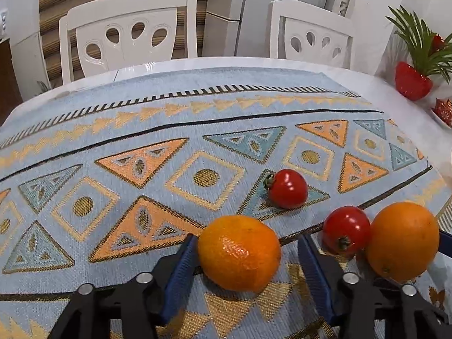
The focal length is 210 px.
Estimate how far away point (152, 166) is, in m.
0.155
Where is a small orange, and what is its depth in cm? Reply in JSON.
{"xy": [238, 249], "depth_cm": 9.7}
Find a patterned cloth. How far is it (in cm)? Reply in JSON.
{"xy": [93, 185], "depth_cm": 13.4}
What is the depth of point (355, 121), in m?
0.256
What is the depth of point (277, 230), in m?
0.142
